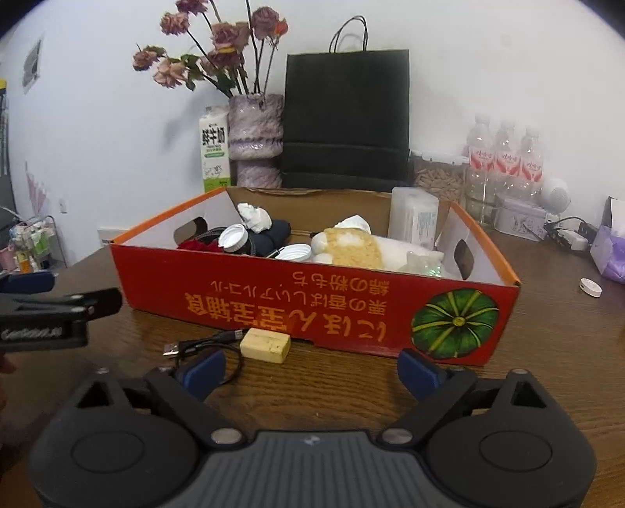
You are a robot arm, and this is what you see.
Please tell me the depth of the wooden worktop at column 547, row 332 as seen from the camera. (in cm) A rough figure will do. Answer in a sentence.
The wooden worktop at column 547, row 332 has a depth from the camera of 22cm.

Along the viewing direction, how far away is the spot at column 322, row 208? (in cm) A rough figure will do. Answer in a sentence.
Measured from the camera, the spot at column 322, row 208 is 40cm away.

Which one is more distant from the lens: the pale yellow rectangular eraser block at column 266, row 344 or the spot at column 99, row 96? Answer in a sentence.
Between the pale yellow rectangular eraser block at column 266, row 344 and the spot at column 99, row 96, the one lying at greater depth is the spot at column 99, row 96.

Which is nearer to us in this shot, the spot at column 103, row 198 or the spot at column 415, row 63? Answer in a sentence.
Of the two, the spot at column 103, row 198 and the spot at column 415, row 63, the one nearest the camera is the spot at column 415, row 63.

